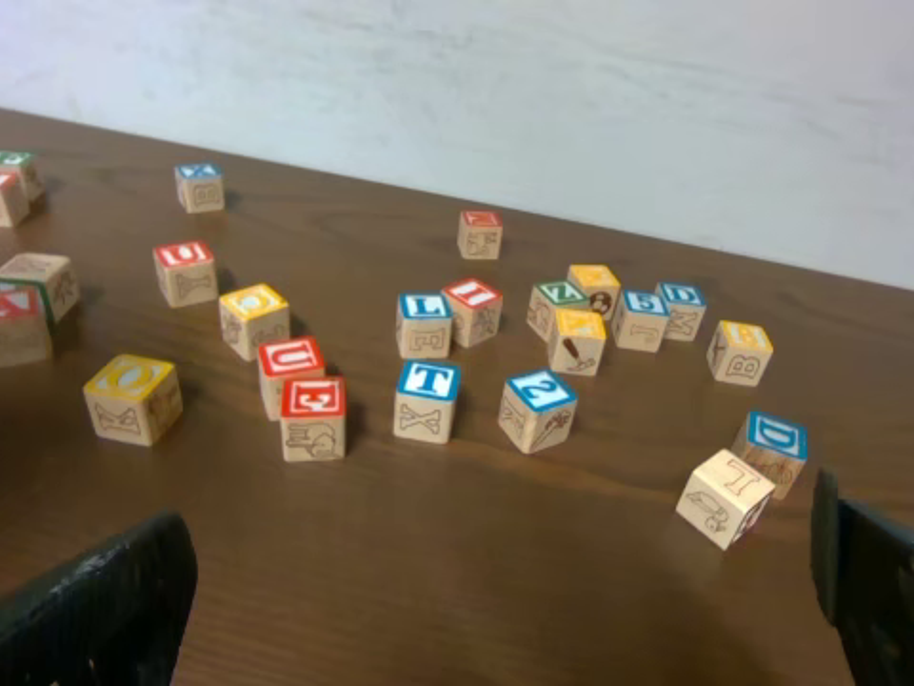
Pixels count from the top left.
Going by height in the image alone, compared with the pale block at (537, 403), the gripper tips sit lower.
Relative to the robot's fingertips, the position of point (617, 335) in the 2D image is higher.
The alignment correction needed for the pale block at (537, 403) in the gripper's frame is 0.020 m right and 0.090 m down.
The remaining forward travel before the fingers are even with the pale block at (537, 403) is 0.205 m.
